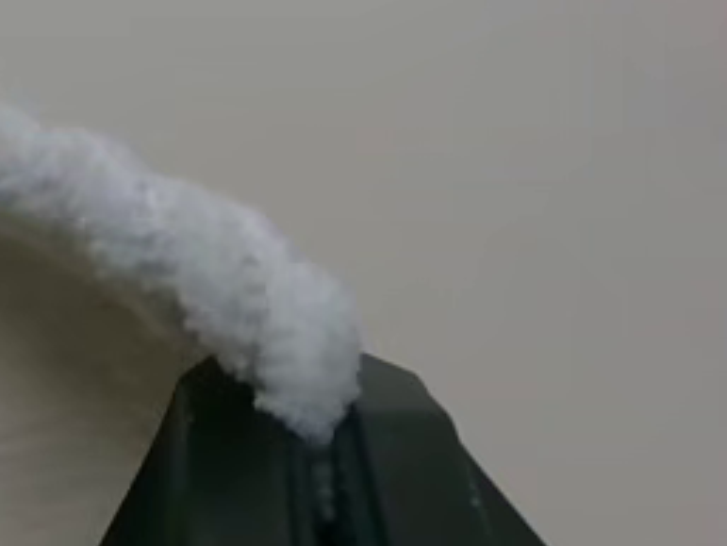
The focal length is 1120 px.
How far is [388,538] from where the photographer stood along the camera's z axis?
0.069 meters

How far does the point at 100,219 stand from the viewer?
0.081 metres

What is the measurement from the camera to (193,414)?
74mm

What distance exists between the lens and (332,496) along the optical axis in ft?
0.242

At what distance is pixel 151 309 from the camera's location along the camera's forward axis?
0.082m

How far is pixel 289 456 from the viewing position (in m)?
0.073

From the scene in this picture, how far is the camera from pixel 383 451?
0.074m
